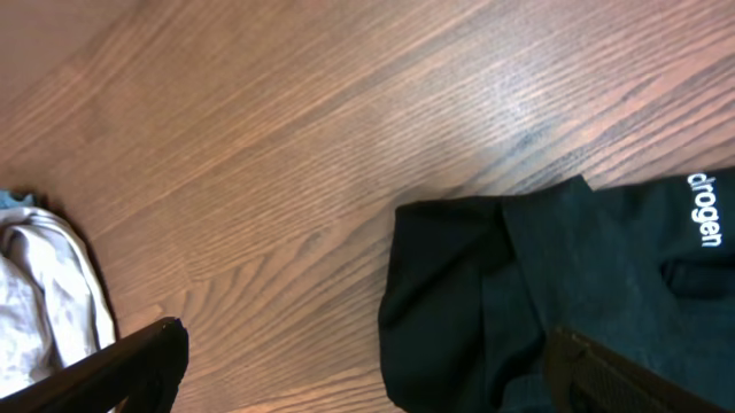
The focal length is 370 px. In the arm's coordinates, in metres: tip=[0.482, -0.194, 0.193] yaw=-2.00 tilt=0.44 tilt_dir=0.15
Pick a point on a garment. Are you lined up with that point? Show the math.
Garment: at (605, 263)
Where the gripper would land: (429, 235)
Error right in the picture ≈ 0.105 m
Error up in the picture ≈ -0.009 m
Picture right, in the arm's axes = (cos(yaw), sin(yaw)) = (cos(-2.00), sin(-2.00)) = (-0.416, -0.909)
Picture up, in the arm's axes = (-sin(yaw), cos(yaw)) = (0.909, -0.416)
Move = error right · picture right + error up · picture up = 0.105 · (-0.416, -0.909) + (-0.009) · (0.909, -0.416) = (-0.052, -0.092) m
New position = tip + move = (0.482, -0.194) + (-0.052, -0.092) = (0.430, -0.286) m
Distance to move = √((-0.052)² + (-0.092)²) = 0.106 m
Lined up (within 0.02 m)? 0.106 ≥ 0.02, so no
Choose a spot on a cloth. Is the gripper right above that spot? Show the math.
Cloth: at (57, 327)
Where the gripper would land: (429, 235)
Error right in the picture ≈ -0.346 m
Error up in the picture ≈ -0.108 m
Picture right, in the arm's axes = (cos(yaw), sin(yaw)) = (cos(-2.00), sin(-2.00)) = (-0.416, -0.909)
Picture up, in the arm's axes = (-sin(yaw), cos(yaw)) = (0.909, -0.416)
Move = error right · picture right + error up · picture up = -0.346 · (-0.416, -0.909) + (-0.108) · (0.909, -0.416) = (0.046, 0.359) m
New position = tip + move = (0.482, -0.194) + (0.046, 0.359) = (0.528, 0.165) m
Distance to move = √(0.046² + 0.359²) = 0.362 m
Lined up (within 0.02 m)? 0.362 ≥ 0.02, so no
